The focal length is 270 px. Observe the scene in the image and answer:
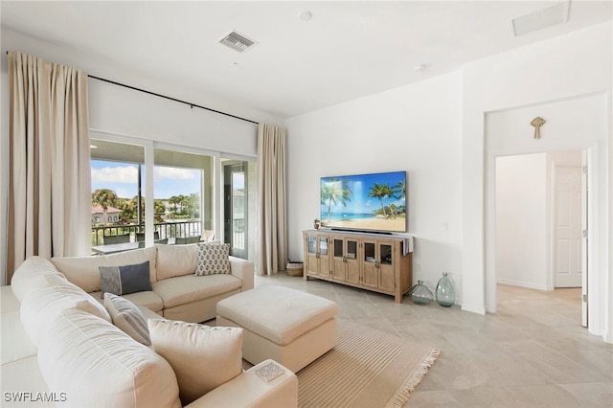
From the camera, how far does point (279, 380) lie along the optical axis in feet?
3.76

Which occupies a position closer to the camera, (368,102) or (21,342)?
(21,342)

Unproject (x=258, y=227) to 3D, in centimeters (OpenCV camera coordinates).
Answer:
(-91, 44, 517)

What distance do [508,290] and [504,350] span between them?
2.14 meters

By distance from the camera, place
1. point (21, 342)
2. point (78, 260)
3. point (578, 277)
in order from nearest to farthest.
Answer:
point (21, 342)
point (78, 260)
point (578, 277)

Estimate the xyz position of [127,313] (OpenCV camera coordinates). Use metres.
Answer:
(-0.99, 0.61, 1.51)

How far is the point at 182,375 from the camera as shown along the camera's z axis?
1080 mm

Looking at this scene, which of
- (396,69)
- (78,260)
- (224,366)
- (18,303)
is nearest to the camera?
(224,366)

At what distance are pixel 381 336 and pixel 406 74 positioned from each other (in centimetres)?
326

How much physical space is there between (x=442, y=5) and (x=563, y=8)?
3.58 feet

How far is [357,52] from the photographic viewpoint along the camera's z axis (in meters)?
3.10

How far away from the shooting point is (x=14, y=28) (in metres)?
2.69

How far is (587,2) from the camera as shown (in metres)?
2.32

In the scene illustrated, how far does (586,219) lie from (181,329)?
3924mm

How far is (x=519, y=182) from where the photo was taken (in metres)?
4.47

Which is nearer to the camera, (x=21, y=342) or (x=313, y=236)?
(x=21, y=342)

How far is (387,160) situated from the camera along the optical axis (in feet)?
14.0

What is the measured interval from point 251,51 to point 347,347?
324 cm

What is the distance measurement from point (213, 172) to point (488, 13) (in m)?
4.07

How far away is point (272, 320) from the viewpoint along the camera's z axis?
213 cm

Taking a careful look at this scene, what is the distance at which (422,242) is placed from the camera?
3.92m

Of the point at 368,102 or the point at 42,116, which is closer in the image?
the point at 42,116

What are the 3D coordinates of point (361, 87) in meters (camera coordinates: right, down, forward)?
(0.83, -1.74, 4.11)
